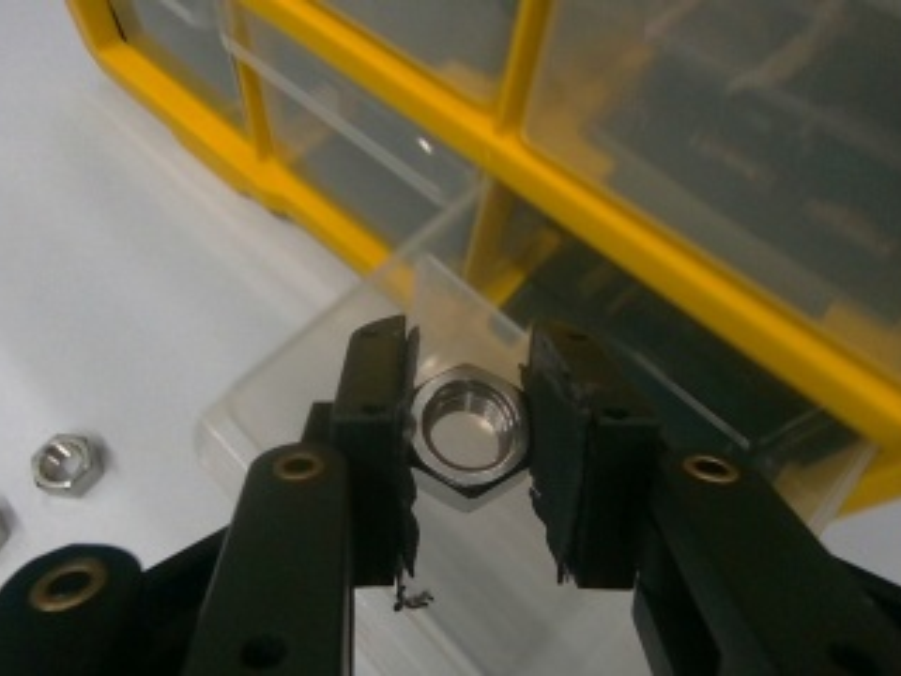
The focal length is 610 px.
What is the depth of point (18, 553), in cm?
22.1
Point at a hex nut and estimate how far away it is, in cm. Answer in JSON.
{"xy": [468, 390], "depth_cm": 9.1}
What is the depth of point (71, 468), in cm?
23.5
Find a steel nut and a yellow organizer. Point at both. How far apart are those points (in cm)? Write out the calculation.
Steel nut: at (66, 463), depth ~ 23.6 cm
Yellow organizer: at (612, 105), depth ~ 14.0 cm
Gap across the image ~ 20.6 cm
Depth gap = 23.6 - 14.0 = 9.6 cm
Straight-line distance = sqrt(gap across the image**2 + depth gap**2) = sqrt(20.6**2 + 9.6**2) = 22.7 cm
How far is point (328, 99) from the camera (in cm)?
20.2
